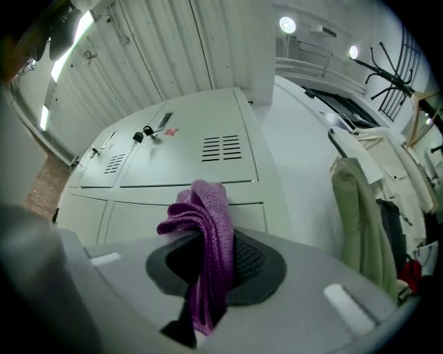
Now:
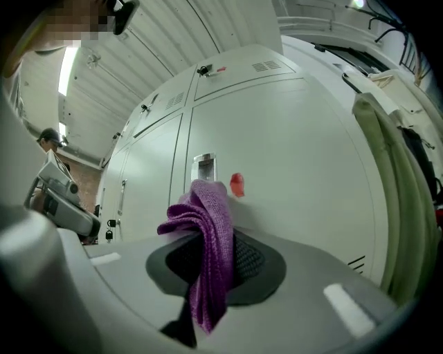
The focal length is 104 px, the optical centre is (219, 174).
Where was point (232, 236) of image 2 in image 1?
on the gripper
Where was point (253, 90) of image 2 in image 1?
hidden
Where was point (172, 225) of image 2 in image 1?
on the gripper
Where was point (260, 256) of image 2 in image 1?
on the gripper
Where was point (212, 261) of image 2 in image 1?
on the gripper
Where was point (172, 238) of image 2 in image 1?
on the gripper
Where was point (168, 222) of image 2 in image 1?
on the gripper
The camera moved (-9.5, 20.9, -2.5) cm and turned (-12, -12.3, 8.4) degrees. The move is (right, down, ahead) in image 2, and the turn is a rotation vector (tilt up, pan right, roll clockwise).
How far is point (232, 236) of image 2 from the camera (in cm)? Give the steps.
Same point in image 1: it moves with the camera, so can't triangulate
Depth by eye ~ 8.5 cm
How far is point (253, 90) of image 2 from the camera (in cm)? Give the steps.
Same point in image 1: hidden, so can't triangulate
Depth by eye ~ 17.5 cm
